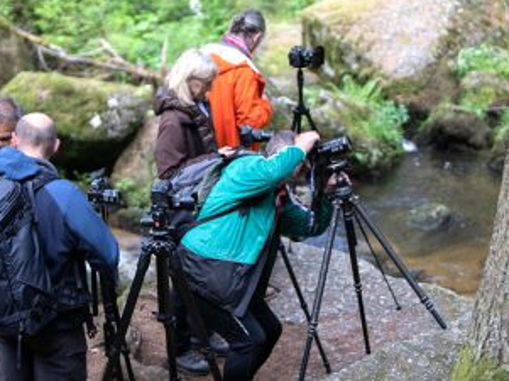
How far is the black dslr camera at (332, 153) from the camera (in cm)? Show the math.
Endpoints: (312, 151), (350, 151)
Real size ≈ 20.8 cm
Size in pixels = 350 − 312 = 38 px
Focal length ≈ 840 px
Depth = focal length × real size ÷ size in pixels = 840 × 20.8 ÷ 38 = 459.8 cm
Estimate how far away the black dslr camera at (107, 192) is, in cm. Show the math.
Endpoints: (87, 194), (122, 194)
Real size ≈ 17.7 cm
Size in pixels = 122 − 87 = 35 px
Depth = focal length × real size ÷ size in pixels = 840 × 17.7 ÷ 35 = 424.8 cm
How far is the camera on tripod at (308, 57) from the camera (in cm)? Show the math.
Endpoints: (287, 57), (324, 57)
Real size ≈ 24.7 cm
Size in pixels = 324 − 287 = 37 px
Depth = focal length × real size ÷ size in pixels = 840 × 24.7 ÷ 37 = 560.8 cm
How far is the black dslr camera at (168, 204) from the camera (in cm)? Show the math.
Endpoints: (142, 218), (193, 218)
Real size ≈ 24.2 cm
Size in pixels = 193 − 142 = 51 px
Depth = focal length × real size ÷ size in pixels = 840 × 24.2 ÷ 51 = 398.6 cm
